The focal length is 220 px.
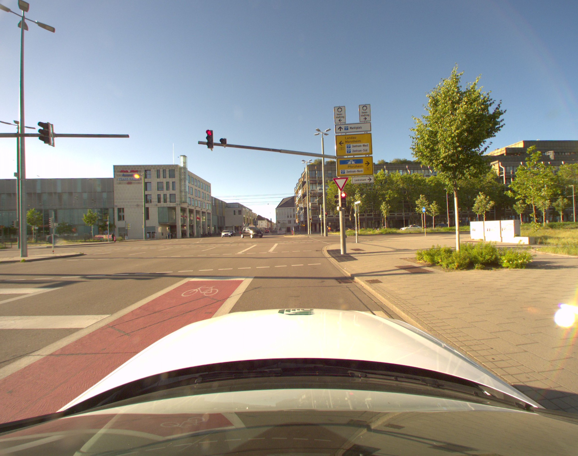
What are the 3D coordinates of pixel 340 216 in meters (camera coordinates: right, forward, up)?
(14.61, 66.85, 3.03)

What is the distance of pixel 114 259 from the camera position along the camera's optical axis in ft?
38.1

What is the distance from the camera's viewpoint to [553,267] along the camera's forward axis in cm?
593

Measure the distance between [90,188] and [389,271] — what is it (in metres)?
80.8

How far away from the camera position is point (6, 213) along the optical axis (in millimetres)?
58154

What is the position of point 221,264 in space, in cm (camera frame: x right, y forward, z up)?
(-311, 935, -160)

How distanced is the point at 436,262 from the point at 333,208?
61074 millimetres

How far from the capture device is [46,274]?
765 cm

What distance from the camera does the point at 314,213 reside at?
72812 mm

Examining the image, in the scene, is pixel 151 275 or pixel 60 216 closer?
pixel 151 275

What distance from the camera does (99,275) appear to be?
7.37m

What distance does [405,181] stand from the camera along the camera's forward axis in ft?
182

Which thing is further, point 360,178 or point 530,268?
point 360,178

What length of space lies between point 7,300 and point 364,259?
10.3 m

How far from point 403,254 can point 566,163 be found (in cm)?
8996

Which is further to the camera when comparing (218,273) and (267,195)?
(267,195)

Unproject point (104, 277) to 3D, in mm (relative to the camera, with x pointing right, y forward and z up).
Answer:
(-6089, 6991, -1637)

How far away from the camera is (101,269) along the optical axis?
27.8 ft

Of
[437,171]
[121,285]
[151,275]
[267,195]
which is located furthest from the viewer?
[267,195]

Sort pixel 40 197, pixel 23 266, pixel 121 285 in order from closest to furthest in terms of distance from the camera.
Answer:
pixel 121 285, pixel 23 266, pixel 40 197

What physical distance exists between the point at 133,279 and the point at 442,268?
31.3ft

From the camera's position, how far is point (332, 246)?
1630cm

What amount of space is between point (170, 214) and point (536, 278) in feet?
237
